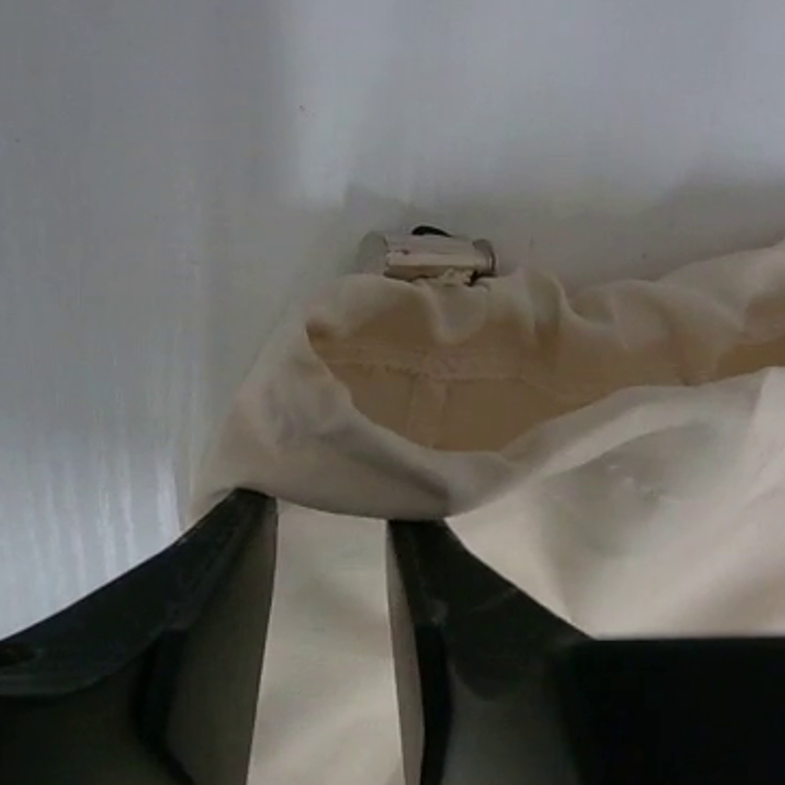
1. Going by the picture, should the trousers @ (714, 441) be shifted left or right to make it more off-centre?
right
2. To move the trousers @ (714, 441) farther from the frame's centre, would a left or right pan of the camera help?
left
